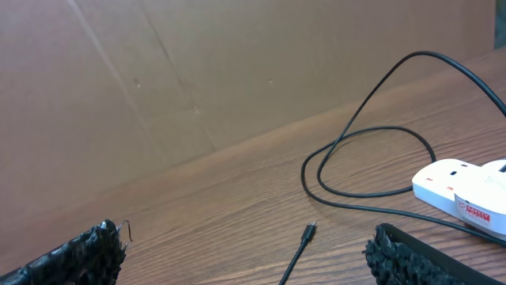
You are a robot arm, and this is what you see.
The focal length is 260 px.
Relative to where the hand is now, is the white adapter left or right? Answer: right
